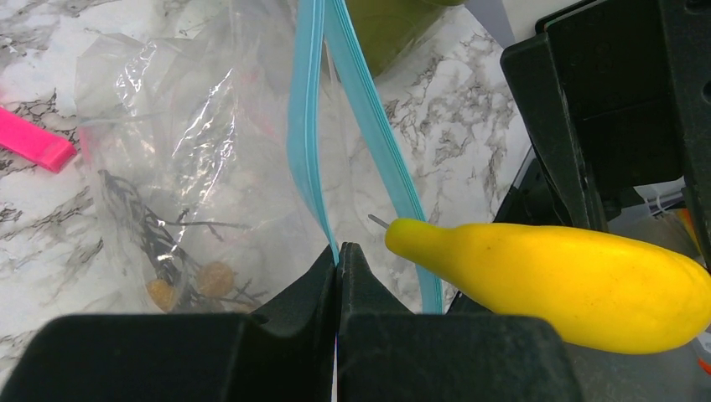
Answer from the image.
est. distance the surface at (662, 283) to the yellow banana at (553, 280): 0.031 m.
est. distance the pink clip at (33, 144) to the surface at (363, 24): 0.297 m.
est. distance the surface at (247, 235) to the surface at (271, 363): 0.288 m.
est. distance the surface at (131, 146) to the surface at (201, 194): 0.068 m.
